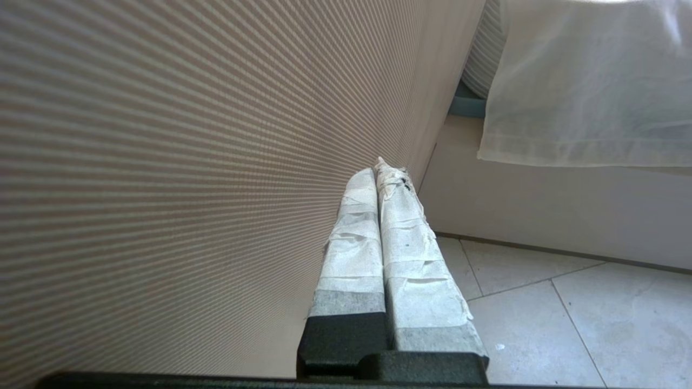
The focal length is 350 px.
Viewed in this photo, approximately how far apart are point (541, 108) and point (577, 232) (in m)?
0.40

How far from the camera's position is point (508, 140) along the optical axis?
0.58 metres

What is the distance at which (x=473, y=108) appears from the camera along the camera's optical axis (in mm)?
594

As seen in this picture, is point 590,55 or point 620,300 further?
point 620,300

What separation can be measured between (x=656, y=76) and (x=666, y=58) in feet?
0.09

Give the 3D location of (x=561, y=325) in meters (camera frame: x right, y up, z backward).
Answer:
(0.535, -0.322, -0.857)

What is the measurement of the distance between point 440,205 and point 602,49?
16.71 inches

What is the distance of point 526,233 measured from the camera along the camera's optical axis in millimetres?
848

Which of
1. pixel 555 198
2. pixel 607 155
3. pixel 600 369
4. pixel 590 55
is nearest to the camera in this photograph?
pixel 590 55

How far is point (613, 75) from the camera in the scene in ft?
1.57

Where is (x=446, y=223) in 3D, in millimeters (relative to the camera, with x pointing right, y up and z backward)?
(250, -69, -875)

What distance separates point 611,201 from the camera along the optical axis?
658 millimetres

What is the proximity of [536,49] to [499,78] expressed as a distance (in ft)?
0.20

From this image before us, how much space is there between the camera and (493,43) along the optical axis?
1.636 feet

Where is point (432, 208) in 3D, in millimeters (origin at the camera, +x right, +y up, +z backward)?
(199, -27, -819)

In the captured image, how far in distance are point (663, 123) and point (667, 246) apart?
0.42 m

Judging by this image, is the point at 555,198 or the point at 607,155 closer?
the point at 607,155

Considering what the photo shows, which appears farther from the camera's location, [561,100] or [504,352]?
[504,352]

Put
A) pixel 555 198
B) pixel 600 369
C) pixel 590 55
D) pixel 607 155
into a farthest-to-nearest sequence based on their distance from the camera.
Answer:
pixel 600 369
pixel 555 198
pixel 607 155
pixel 590 55

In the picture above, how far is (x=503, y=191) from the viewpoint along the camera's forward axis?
69.4 centimetres

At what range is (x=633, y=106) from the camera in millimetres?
509

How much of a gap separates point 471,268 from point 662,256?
448 mm

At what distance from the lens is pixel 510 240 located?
89.7 centimetres
